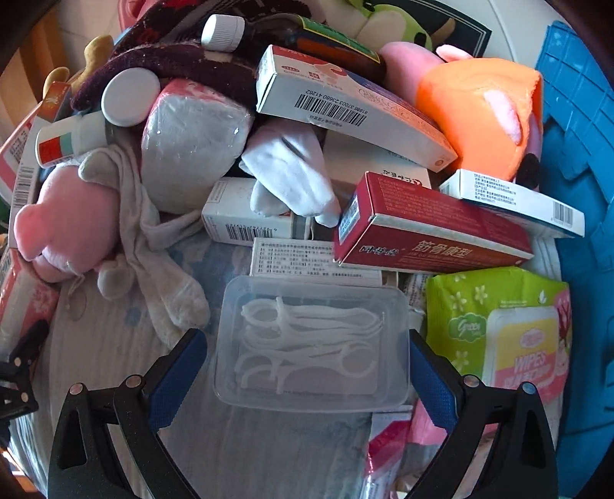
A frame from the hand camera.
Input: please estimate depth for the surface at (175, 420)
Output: Maybe 0.095 m.
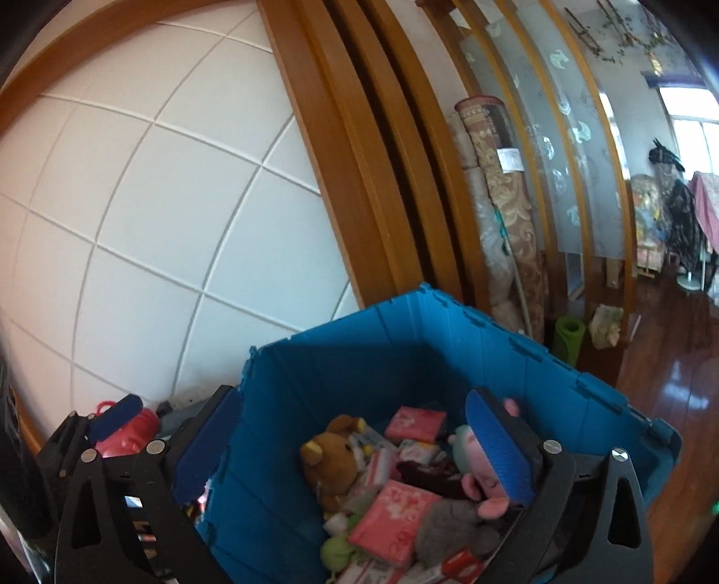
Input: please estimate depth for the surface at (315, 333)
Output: Maybe 0.578 m.
